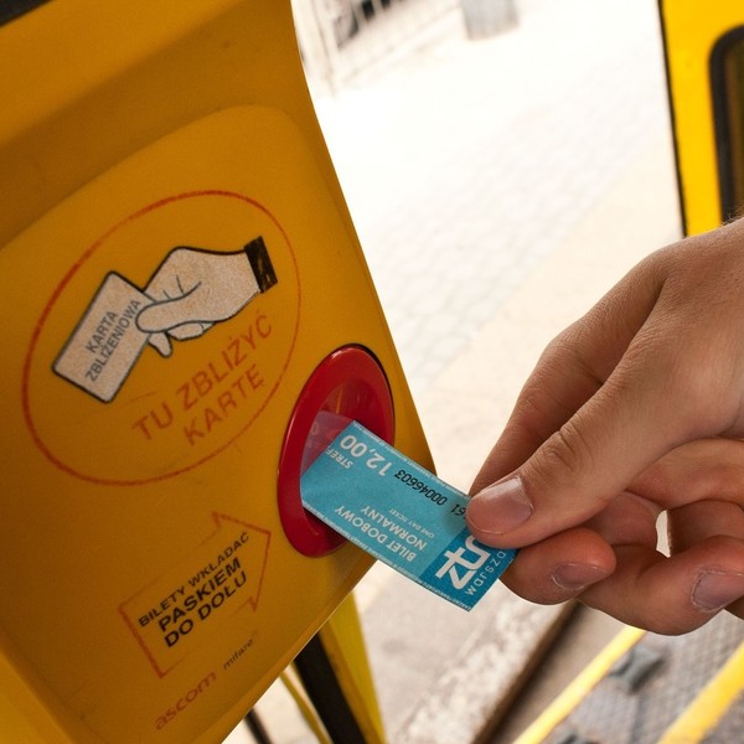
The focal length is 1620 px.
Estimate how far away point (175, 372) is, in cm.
46.3
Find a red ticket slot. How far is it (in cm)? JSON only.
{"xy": [320, 425], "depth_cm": 52.8}
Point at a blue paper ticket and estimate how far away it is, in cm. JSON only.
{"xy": [401, 515], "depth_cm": 53.1}
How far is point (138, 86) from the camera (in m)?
0.438
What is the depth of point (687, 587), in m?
0.579
